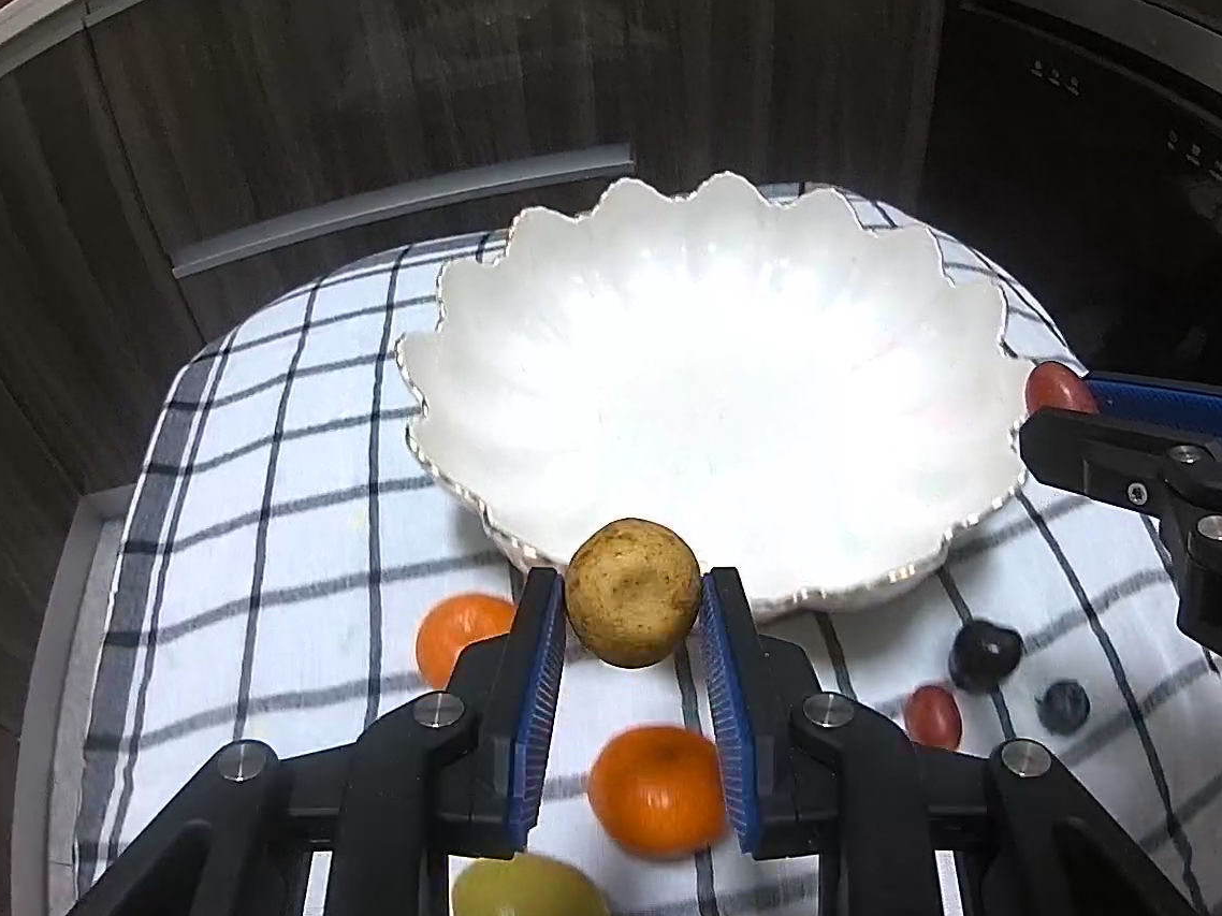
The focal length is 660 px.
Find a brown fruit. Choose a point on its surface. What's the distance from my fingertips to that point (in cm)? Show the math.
Where the fingertips would meet: at (629, 591), depth ≈ 13.1 cm
Brown fruit: at (634, 590), depth ≈ 11.0 cm
Forward = object depth − fingertip depth = 11.0 − 13.1 = -2.1 cm
Right of the fingertips ≈ 0.1 cm
Down from the fingertips ≈ -0.6 cm
Straight-line distance = √(forward² + right² + down²) = √((-2.1)² + 0.1² + (-0.6)²) = 2.2 cm
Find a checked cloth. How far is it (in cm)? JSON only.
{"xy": [263, 548], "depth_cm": 27.8}
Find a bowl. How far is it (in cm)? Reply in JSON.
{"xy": [854, 590], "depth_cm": 18.7}
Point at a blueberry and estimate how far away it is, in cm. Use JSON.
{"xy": [1063, 701], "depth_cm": 19.1}
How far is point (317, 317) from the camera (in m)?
0.413
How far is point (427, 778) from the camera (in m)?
0.063
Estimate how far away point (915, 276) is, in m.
0.330
